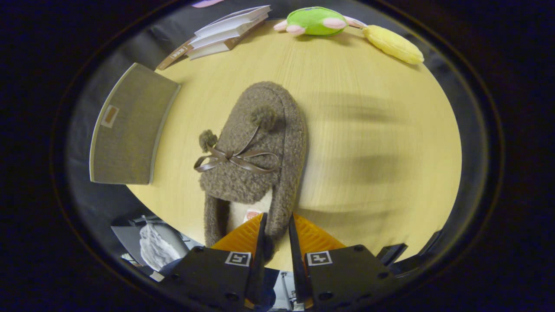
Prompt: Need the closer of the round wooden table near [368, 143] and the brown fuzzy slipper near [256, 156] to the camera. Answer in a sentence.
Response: Of the round wooden table near [368, 143] and the brown fuzzy slipper near [256, 156], the shallower in depth is the brown fuzzy slipper.

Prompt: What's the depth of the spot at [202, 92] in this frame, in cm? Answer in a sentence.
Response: The z-distance from the camera to the spot at [202, 92] is 21.7 centimeters.

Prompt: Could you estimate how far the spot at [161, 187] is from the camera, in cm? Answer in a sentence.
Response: The distance between the lens and the spot at [161, 187] is 20.6 centimeters.

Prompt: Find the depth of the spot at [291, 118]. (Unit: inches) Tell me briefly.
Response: The spot at [291, 118] is at a depth of 5.2 inches.

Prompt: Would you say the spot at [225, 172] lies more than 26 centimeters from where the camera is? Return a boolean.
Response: false

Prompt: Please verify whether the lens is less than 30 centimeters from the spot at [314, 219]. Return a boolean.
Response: true

